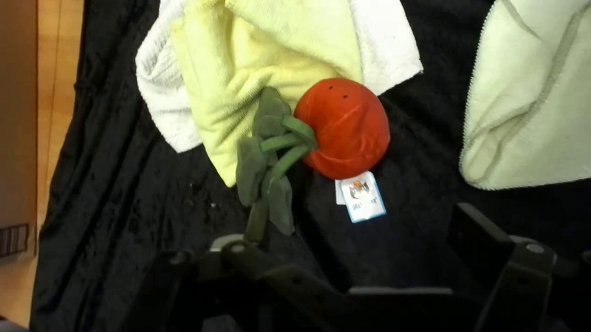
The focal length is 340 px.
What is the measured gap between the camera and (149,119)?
1.241 feet

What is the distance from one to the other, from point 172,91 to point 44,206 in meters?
0.260

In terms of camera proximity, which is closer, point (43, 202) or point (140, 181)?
point (140, 181)

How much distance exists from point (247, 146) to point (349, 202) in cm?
11.2

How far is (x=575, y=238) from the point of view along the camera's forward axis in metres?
0.262

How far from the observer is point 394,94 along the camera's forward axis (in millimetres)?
299

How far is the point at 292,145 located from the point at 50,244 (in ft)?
1.220

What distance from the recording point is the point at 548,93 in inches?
9.53

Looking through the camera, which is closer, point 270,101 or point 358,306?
point 358,306

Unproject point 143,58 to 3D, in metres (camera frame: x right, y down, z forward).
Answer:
(-0.151, -0.108, 0.334)

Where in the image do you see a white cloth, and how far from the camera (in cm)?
(387, 41), 29.3 cm

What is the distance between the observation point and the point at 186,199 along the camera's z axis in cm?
37.3

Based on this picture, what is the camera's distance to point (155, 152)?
1.250 feet

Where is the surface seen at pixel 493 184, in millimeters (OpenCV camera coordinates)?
(151, 13, 260)

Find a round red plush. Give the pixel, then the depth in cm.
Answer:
(343, 129), 24.7 cm

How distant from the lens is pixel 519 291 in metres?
0.087

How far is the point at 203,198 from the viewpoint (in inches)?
14.44

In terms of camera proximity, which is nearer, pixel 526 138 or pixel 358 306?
pixel 358 306

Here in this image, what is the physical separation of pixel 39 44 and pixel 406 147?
0.471 metres
